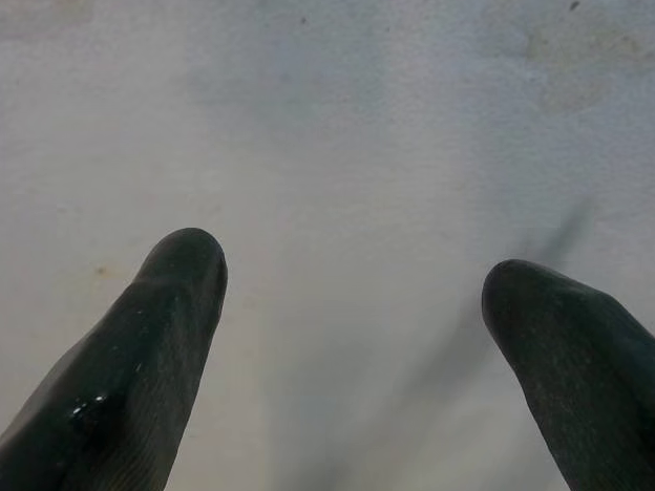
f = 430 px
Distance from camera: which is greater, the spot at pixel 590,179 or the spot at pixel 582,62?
It's the spot at pixel 590,179.
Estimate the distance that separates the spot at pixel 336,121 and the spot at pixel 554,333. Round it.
Just about 8in.
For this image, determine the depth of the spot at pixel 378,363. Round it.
Roughly 15in.
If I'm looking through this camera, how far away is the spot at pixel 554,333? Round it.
The camera is 3in from the spot at pixel 554,333.
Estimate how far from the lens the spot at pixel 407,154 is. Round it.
It's 10in away.
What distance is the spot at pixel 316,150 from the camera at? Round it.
It's 10in away.
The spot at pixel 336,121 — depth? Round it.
It's about 10in away.
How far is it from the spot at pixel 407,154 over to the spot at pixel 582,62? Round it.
Best guess: 4in.
